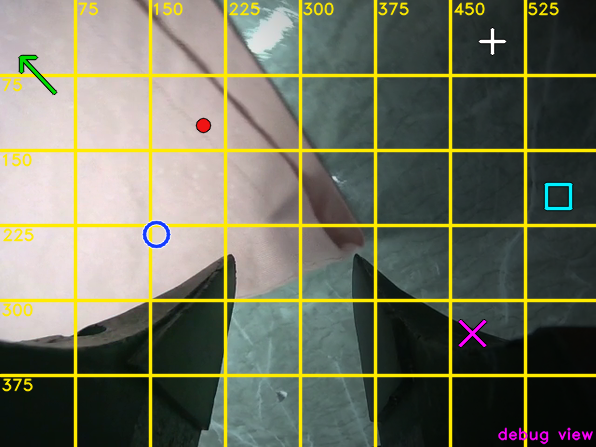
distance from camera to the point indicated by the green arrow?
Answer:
0.152m
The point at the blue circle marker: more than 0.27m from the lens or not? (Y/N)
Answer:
N
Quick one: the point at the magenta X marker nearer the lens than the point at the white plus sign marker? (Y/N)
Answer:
Y
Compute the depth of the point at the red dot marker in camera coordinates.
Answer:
0.149m
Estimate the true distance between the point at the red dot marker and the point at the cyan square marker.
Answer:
0.138m
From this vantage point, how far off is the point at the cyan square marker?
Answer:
0.131m
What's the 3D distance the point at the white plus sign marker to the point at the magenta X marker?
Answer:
0.088m
